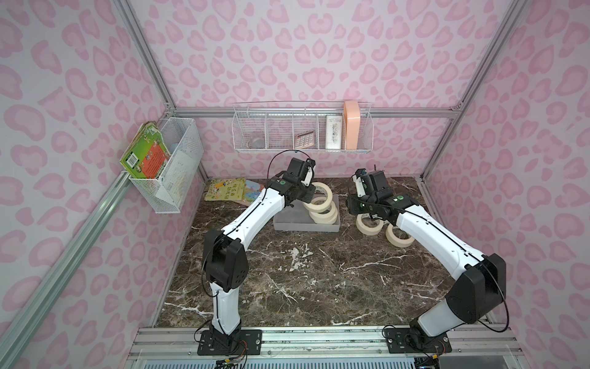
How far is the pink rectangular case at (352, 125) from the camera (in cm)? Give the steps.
Opposite edges: (352, 101), (352, 149)
Actual span: about 18.1 cm
Span in the image = 149 - 101 = 48 px
Focal length: about 230 px
Depth = focal length * actual span / span in the image = 230 * 18.1 / 48 = 86.7 cm
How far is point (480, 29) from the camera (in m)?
0.769
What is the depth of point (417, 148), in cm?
114.7
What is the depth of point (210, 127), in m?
1.046
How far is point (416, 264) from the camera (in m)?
0.923
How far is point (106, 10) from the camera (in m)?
0.664
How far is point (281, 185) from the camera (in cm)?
63.5
